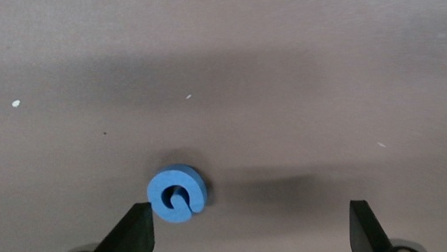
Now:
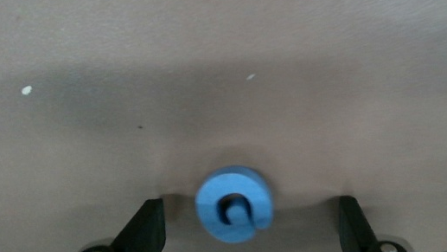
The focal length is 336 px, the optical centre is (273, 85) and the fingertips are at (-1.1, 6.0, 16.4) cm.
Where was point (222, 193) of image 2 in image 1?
[166, 185]
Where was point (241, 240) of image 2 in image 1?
[182, 220]
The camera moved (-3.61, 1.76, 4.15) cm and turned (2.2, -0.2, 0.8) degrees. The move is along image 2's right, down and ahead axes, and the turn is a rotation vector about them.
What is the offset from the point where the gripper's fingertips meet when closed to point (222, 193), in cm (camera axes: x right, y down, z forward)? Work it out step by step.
Match in image 1: (166, 185)
Lens distortion: small
Without the rotation = (166, 185) rotated by (-2.2, 0.2, -0.8) degrees = (167, 201)
Disparity in x = 167 − 222 = -55 px
Pixels from centre = 167 − 273 = -106 px
Depth = (focal length × move right − pixels from centre × move ahead) / disparity = (336 × (-3.61) − (-106) × 4.15) / (-55) = (-1212.96 − (-439.9)) / (-55) = -773.06 / (-55) = 14.1 cm
Right of the camera = (x − centre x) × depth / focal length = (222 − 273) × 14.1 / 336 = -2.1 cm
Down from the camera = (y − centre y) × depth / focal length = (193 − 85) × 14.1 / 336 = 4.5 cm
From the fingertips = (right, down, depth) − fingertips = (-2.1, 4.5, 14.1) − (-1.1, 6.0, 16.4) = (-1.0, -1.5, -2.3) cm
Between the fingers? maybe
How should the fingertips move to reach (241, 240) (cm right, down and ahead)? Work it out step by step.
Match in image 1: (182, 220)
Lens distortion: small
Without the rotation = (182, 220) rotated by (-2.2, 0.2, -0.8) degrees = (184, 236)
Disparity in x = 184 − 241 = -57 px
Pixels from centre = 184 − 273 = -89 px
Depth = (focal length × move right − pixels from centre × move ahead) / disparity = (336 × (-3.61) − (-89) × 4.15) / (-57) = (-1212.96 − (-369.35)) / (-57) = -843.61 / (-57) = 14.8 cm
Right of the camera = (x − centre x) × depth / focal length = (241 − 273) × 14.8 / 336 = -1.4 cm
Down from the camera = (y − centre y) × depth / focal length = (240 − 85) × 14.8 / 336 = 6.8 cm
From the fingertips = (right, down, depth) − fingertips = (-1.4, 6.8, 14.8) − (-1.1, 6.0, 16.4) = (-0.3, 0.8, -1.6) cm
Between the fingers? yes
